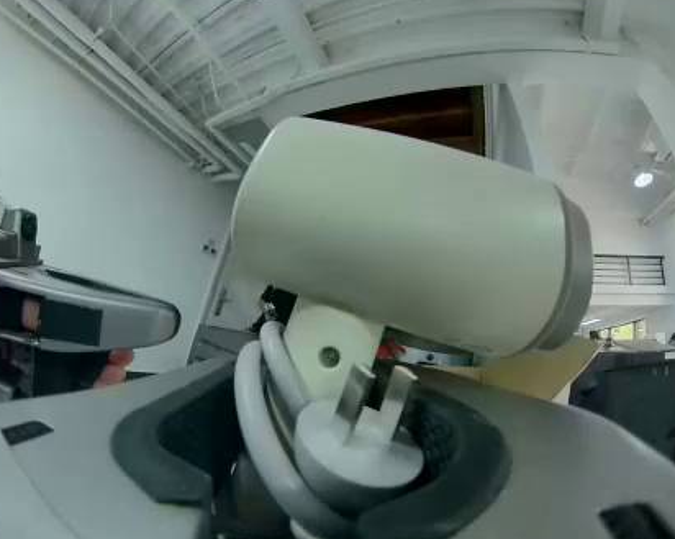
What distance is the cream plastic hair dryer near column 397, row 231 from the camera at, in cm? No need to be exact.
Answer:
~7 cm
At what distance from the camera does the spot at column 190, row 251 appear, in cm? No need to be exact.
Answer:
~235 cm
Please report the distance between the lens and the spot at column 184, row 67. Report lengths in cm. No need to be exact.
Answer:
~139 cm
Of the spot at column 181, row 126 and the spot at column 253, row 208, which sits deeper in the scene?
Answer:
The spot at column 181, row 126
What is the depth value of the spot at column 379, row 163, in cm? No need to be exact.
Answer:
~7 cm
